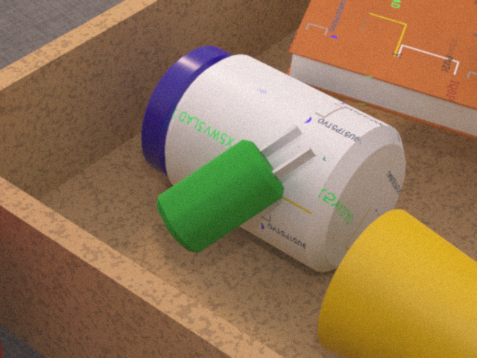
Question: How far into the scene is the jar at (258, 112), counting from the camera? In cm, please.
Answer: That's 52.4 cm.

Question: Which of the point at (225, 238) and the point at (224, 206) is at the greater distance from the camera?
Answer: The point at (225, 238).

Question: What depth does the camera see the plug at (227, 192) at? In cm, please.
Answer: Roughly 48.6 cm from the viewpoint.

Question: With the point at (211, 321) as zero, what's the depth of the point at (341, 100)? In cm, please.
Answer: The point at (341, 100) is 22.4 cm farther back.

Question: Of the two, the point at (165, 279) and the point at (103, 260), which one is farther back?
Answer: My answer is the point at (165, 279).

